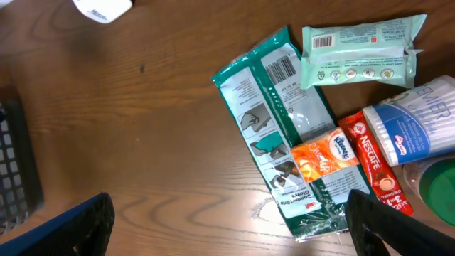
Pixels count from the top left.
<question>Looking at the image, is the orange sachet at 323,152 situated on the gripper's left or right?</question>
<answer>right</answer>
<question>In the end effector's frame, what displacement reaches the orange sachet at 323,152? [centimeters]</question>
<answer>12.8 right, 8.4 down, 18.9 forward</answer>
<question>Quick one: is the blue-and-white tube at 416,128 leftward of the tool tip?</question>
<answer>Nope.</answer>
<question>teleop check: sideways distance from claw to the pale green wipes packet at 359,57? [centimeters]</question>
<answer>16.4 right</answer>
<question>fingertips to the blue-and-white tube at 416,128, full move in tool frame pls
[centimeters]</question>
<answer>19.2 right, 2.6 down, 13.9 forward</answer>
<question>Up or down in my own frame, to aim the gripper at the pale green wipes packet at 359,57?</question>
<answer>up</answer>
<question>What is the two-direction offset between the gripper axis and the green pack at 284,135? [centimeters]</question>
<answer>8.7 right, 8.3 down</answer>
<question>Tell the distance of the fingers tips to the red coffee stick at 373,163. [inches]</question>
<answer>11.3</answer>
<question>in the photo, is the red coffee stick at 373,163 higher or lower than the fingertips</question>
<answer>Higher.</answer>
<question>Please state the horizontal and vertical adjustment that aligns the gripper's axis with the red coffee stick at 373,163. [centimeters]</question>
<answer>19.6 right, 10.0 down</answer>
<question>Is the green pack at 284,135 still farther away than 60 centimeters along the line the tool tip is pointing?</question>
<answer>Nope.</answer>
